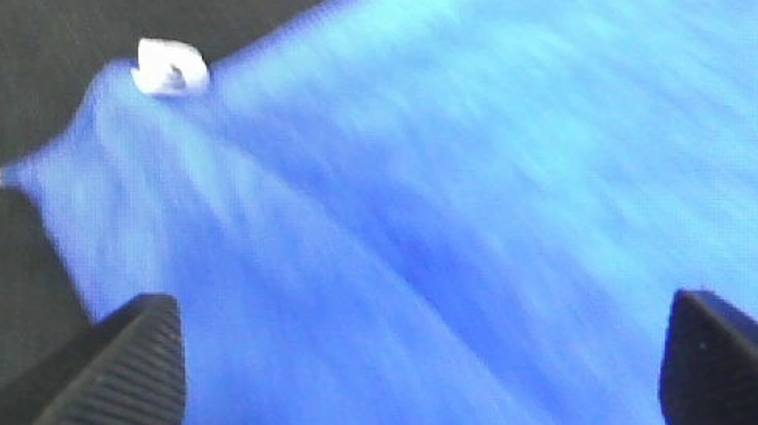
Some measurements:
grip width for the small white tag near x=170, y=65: 0.022 m
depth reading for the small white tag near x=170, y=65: 0.242 m
